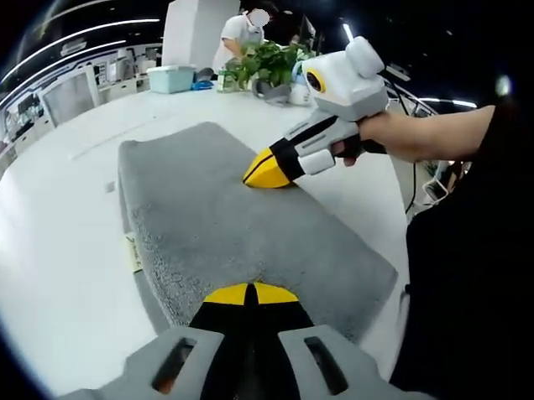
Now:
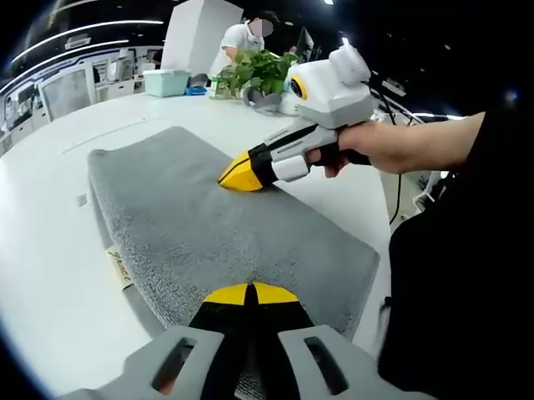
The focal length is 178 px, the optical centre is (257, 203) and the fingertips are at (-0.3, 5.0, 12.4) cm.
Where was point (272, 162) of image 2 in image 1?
[298, 157]
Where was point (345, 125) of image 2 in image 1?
[365, 116]
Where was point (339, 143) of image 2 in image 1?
[360, 135]
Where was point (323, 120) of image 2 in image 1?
[344, 113]
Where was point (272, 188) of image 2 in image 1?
[293, 184]
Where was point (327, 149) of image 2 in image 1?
[349, 141]
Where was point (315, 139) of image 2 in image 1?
[338, 132]
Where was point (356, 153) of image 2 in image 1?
[374, 143]
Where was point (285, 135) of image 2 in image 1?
[305, 128]
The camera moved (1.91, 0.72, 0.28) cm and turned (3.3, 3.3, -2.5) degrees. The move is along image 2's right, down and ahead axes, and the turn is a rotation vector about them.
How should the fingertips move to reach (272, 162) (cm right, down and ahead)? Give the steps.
In image 1: (298, 157)
Lens distortion: too large to triangulate
Depth ≈ 16.3 cm
Right of the camera = (x - centre x) * depth / focal length = (272 - 257) * 16.3 / 178 = 1.4 cm
Down from the camera = (y - centre y) * depth / focal length = (162 - 203) * 16.3 / 178 = -3.8 cm
From the fingertips = (right, down, depth) - fingertips = (1.4, -3.8, 16.3) - (-0.3, 5.0, 12.4) = (1.7, -8.8, 3.9) cm
Between the fingers? no
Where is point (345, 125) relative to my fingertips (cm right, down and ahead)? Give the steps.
In image 1: (365, 116)
Lens distortion: too large to triangulate
Depth ≈ 14.0 cm
Right of the camera ≈ 8.3 cm
Down from the camera ≈ -7.3 cm
From the fingertips = (right, down, depth) - fingertips = (8.3, -7.3, 14.0) - (-0.3, 5.0, 12.4) = (8.6, -12.3, 1.6) cm
Between the fingers? no
